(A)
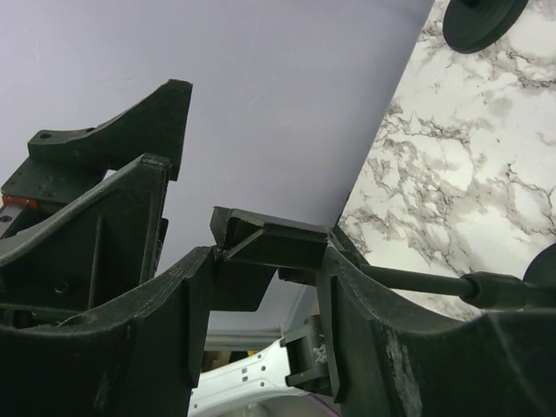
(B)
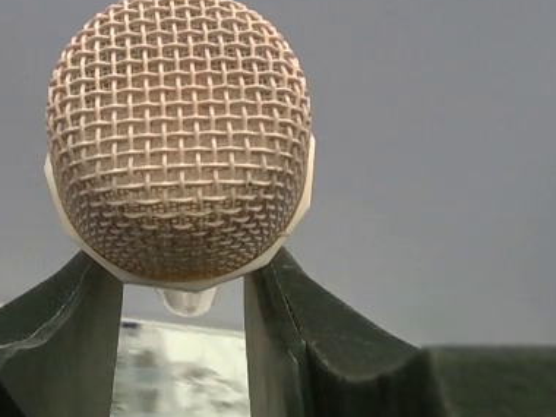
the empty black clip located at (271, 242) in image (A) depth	12.8 centimeters
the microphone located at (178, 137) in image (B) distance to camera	10.1 centimeters
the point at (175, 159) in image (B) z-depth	10.0 centimeters
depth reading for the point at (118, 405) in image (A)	6.3 centimeters
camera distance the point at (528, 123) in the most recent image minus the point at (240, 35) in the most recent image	64.0 centimeters
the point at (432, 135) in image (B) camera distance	73.0 centimeters
